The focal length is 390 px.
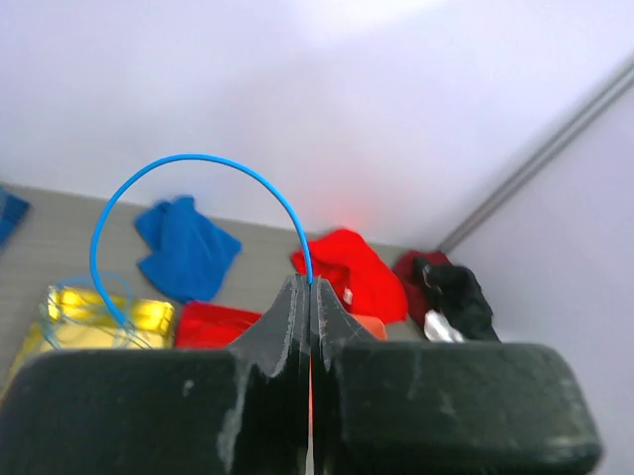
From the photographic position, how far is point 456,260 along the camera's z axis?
101.1 cm

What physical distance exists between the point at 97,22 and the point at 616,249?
0.89 metres

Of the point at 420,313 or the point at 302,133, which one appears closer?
the point at 302,133

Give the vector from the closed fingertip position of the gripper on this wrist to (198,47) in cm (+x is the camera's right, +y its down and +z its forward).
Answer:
(-16.2, -28.6, 38.6)

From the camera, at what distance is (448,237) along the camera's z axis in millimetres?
1026

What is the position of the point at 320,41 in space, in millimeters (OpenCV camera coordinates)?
(4, -290, 565)

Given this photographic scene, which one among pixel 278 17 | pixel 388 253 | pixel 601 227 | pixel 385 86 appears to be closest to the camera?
pixel 278 17

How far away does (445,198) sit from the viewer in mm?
902

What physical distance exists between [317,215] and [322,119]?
0.24 metres

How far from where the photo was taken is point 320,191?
80.5 centimetres

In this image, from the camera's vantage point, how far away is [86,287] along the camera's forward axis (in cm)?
58.5

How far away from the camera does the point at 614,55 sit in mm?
688

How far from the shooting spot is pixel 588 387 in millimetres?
694

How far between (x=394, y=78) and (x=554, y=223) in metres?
0.46

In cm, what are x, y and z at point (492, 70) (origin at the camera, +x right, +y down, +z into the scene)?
(30.0, -29.0, 66.2)

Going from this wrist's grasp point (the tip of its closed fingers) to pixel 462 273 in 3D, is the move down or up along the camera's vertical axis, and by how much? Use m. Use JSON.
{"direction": "down", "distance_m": 0.050}

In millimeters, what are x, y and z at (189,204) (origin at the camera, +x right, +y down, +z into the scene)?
(-237, -65, 717)

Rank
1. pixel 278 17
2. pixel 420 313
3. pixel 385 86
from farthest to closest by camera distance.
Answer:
pixel 420 313 > pixel 385 86 > pixel 278 17

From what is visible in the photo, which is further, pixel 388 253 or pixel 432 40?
pixel 388 253

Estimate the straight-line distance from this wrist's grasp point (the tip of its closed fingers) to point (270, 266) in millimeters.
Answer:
639

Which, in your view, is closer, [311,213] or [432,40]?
[432,40]

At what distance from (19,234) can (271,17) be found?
49.7 centimetres

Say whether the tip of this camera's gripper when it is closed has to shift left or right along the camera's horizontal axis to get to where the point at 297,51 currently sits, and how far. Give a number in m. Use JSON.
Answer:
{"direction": "left", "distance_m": 0.027}

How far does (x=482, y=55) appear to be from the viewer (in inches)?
25.08

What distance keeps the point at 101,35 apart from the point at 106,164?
21.9cm

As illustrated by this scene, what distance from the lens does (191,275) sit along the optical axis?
65.2 centimetres

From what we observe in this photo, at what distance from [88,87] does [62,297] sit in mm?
299
